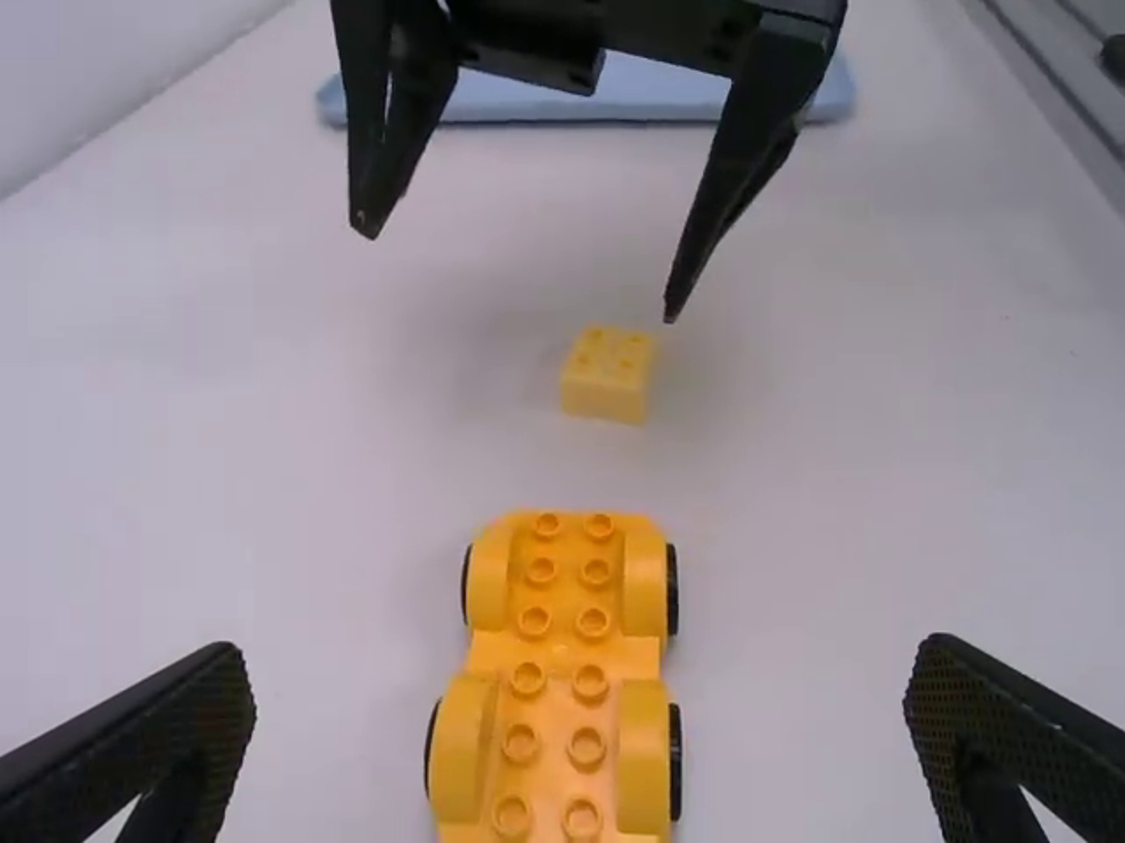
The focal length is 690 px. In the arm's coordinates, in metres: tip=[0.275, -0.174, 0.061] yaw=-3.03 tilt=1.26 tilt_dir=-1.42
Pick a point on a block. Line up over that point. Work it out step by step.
Block: pixel (607, 369)
Where the gripper would land: (626, 841)
Gap right in the picture: about 0.001 m
Gap up in the picture: about 0.159 m
Picture right, in the arm's axes = (cos(yaw), sin(yaw)) = (cos(-3.03), sin(-3.03)) = (-0.994, -0.111)
Picture up, in the arm's axes = (-sin(yaw), cos(yaw)) = (0.111, -0.994)
Move = gap right * picture right + gap up * picture up = 0.001 * (-0.994, -0.111) + 0.159 * (0.111, -0.994) = (0.017, -0.158) m
Target = tip + move = (0.275, -0.174) + (0.017, -0.158) = (0.292, -0.332) m
Length of the move = sqrt(0.017^2 + (-0.158)^2) = 0.159 m
Lined up already (within 0.02 m)? 0.159 >= 0.02, so no
